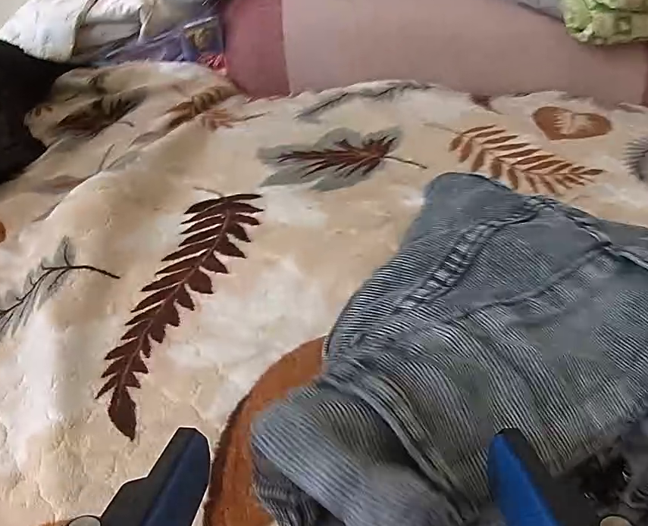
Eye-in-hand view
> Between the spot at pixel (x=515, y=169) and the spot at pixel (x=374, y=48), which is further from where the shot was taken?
spot at pixel (x=374, y=48)
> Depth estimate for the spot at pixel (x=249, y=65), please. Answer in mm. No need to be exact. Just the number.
649
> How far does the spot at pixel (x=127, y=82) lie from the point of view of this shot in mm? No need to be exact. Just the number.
594
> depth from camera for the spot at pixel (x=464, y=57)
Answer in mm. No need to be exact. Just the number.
634
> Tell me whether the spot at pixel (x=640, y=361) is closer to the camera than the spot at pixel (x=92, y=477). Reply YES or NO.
YES
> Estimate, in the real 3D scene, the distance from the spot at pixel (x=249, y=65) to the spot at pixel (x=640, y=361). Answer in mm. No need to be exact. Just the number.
651
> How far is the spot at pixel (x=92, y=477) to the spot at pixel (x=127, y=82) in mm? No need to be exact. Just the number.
580
